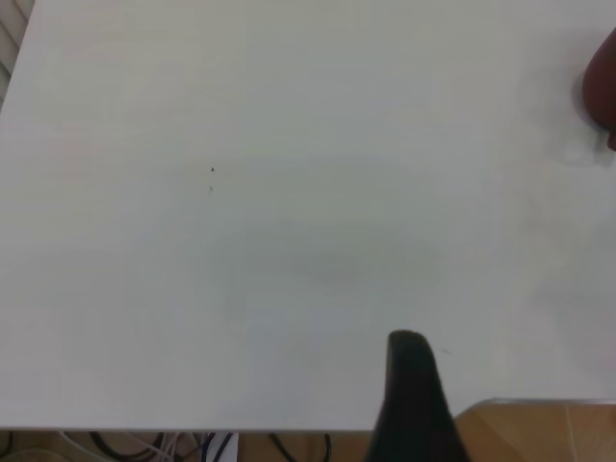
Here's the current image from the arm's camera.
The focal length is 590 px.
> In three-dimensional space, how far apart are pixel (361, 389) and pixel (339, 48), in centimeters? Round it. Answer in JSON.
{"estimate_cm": 56}
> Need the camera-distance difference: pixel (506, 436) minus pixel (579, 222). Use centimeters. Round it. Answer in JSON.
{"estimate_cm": 97}
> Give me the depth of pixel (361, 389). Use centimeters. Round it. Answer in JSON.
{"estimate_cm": 10}
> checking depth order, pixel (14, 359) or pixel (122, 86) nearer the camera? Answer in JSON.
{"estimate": "pixel (14, 359)"}
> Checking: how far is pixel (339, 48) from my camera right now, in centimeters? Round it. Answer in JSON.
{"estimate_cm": 61}
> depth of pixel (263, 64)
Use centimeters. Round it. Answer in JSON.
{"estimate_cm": 61}
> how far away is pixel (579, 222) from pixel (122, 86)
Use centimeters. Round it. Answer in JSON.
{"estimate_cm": 46}
